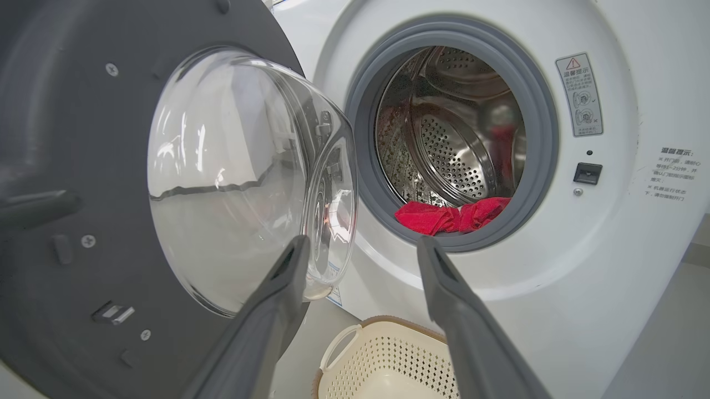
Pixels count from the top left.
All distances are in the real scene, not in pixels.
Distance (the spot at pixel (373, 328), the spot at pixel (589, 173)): 42.9cm
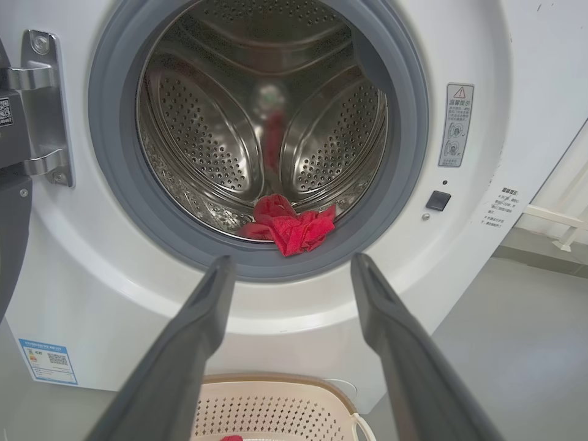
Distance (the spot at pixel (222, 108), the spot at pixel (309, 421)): 58.3cm
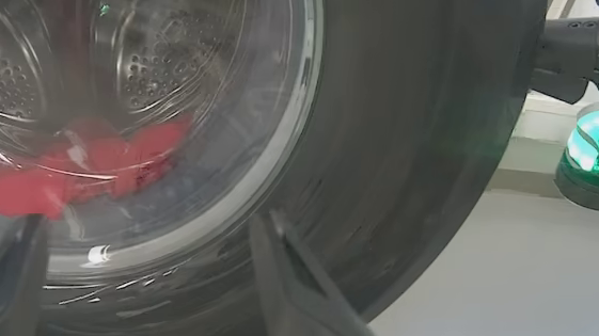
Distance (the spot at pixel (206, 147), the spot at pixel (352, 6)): 13.7cm
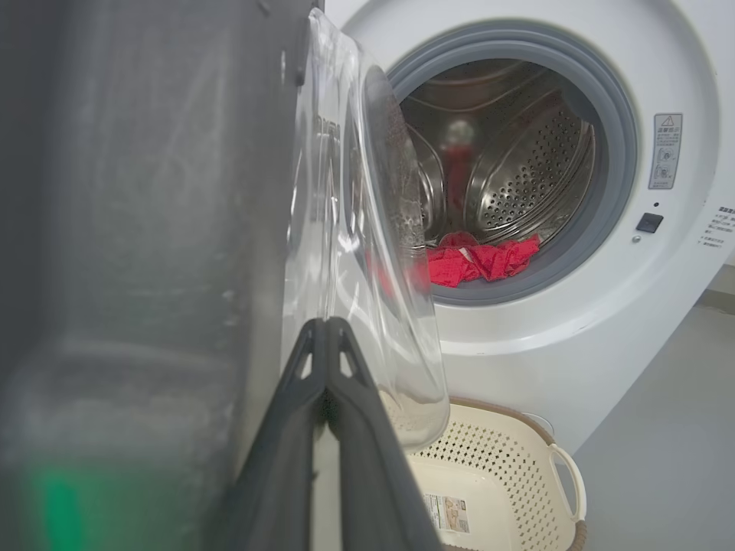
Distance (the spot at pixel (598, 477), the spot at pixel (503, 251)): 46.8cm
